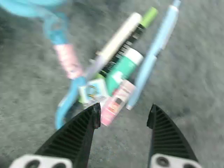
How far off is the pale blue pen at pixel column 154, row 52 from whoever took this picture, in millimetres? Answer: That's 194 millimetres.
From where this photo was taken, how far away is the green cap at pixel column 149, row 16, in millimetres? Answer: Somewhere near 188 millimetres.
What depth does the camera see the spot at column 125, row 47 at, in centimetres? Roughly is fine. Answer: Looks like 19 centimetres.
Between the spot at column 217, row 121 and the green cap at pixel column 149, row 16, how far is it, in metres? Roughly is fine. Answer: 0.17 metres or so.
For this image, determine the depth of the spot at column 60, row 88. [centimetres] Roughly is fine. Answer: Around 19 centimetres.
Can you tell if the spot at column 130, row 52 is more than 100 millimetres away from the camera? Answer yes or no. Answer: yes
